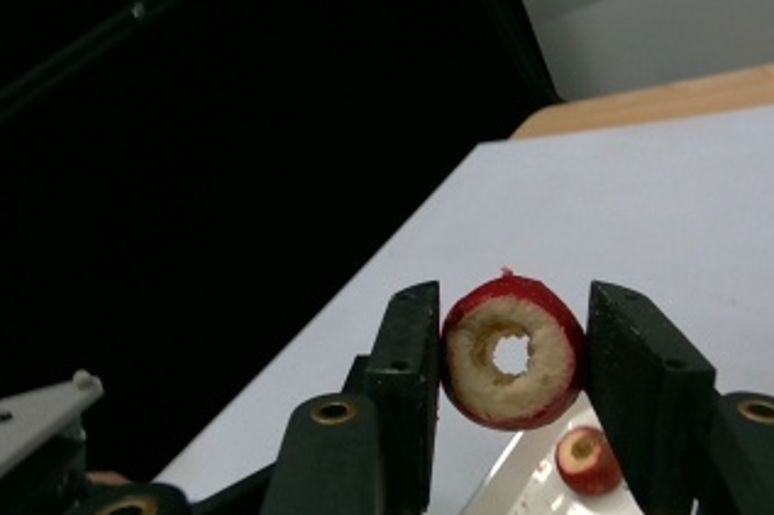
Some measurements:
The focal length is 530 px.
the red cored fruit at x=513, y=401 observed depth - 9 centimetres
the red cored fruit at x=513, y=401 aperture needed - 2 centimetres
